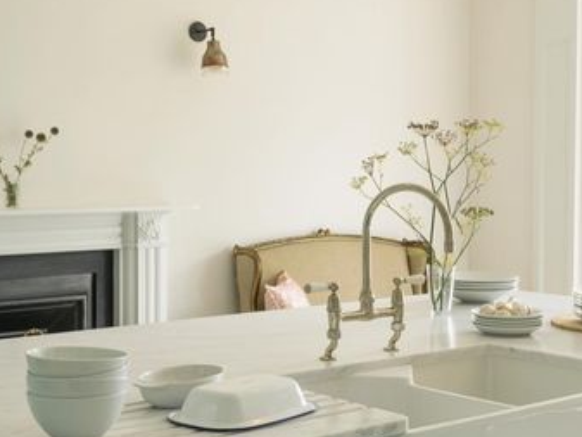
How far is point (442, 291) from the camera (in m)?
3.006
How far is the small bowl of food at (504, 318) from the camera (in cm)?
261.5
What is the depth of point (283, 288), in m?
4.793
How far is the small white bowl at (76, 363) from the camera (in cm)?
153.2
